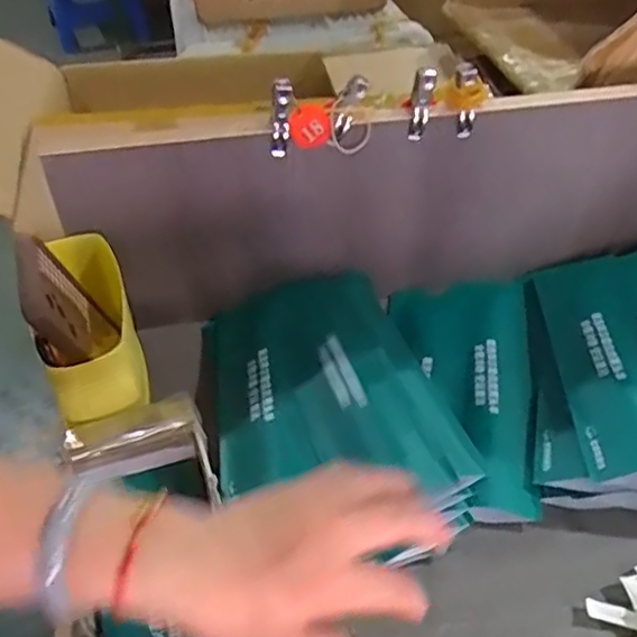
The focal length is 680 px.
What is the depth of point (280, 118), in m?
0.536
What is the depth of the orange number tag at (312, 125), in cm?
55.1
